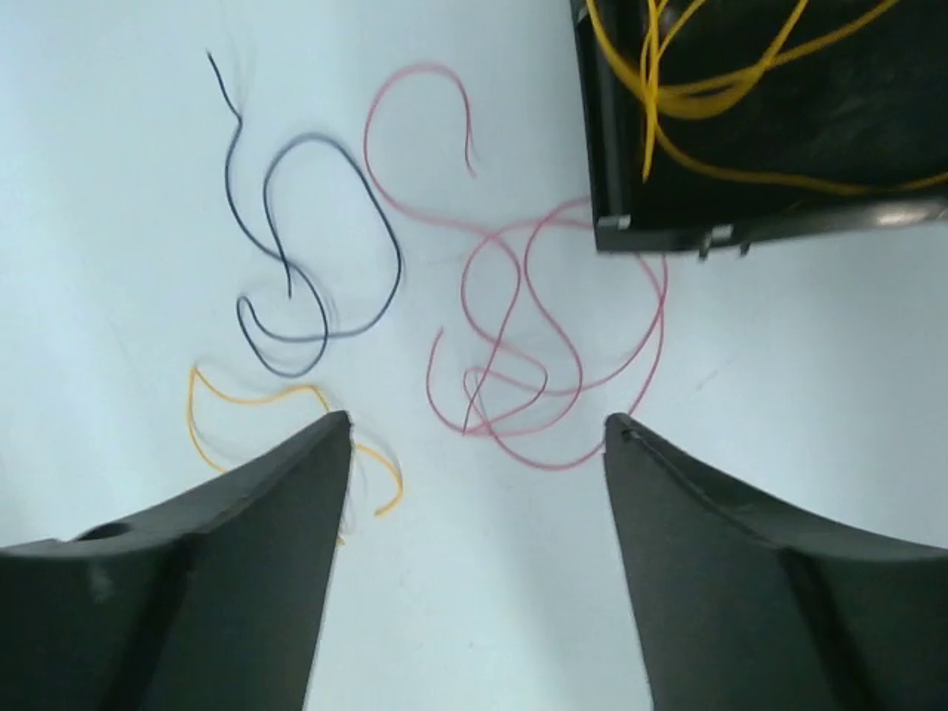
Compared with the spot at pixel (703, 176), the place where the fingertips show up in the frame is lower.
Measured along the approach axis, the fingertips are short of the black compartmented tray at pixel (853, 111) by 15.9 cm.
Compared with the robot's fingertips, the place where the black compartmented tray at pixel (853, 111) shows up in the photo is higher.
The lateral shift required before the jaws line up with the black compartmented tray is 16.4 cm to the right.
